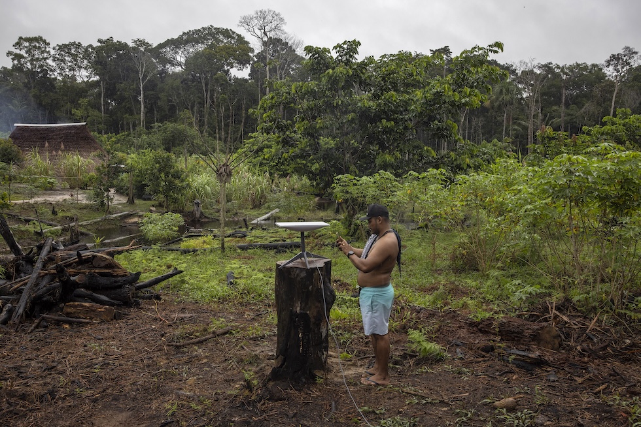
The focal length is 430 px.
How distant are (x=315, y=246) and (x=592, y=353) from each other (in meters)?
6.95

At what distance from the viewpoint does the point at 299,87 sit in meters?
11.0

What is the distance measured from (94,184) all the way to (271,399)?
56.2 ft

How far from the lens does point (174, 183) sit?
16.6 m

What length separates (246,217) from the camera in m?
16.7

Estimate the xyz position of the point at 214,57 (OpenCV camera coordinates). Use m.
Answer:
(-9.40, -13.94, 38.38)

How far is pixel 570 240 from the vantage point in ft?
21.4

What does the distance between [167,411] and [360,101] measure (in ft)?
28.5

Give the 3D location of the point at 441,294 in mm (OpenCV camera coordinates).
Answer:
(1730, 1161, 6152)

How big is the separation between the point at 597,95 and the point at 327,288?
40.4 meters

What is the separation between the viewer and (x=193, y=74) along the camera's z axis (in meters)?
41.0

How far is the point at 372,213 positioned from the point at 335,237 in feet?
21.9

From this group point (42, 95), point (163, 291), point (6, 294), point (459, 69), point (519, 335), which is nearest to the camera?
point (519, 335)

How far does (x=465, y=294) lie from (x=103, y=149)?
24.1 metres

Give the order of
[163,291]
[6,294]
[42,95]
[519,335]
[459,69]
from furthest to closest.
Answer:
[42,95], [459,69], [163,291], [6,294], [519,335]

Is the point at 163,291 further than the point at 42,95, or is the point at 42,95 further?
the point at 42,95

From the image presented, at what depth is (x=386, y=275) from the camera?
11.6 ft

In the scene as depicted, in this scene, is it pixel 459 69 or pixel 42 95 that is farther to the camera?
pixel 42 95

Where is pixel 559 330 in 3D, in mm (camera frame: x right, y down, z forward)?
(2483, 1219, 4480)

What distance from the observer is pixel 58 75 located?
41844 mm

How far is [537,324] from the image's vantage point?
439 centimetres

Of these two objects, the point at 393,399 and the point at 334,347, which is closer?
the point at 393,399

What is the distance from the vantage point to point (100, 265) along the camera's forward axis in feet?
19.2
